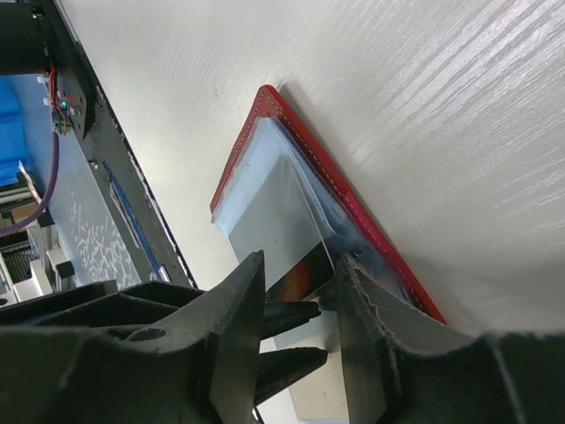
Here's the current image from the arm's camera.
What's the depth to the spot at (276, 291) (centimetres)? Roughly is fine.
20cm or so.
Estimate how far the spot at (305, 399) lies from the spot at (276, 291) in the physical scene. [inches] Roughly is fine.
About 2in apart.
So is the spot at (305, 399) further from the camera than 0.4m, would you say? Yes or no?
No
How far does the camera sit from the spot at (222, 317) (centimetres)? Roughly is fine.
The depth is 9cm.
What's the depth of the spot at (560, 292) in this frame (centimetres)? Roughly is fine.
About 10cm.
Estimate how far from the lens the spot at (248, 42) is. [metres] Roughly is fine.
It's 0.18m away.
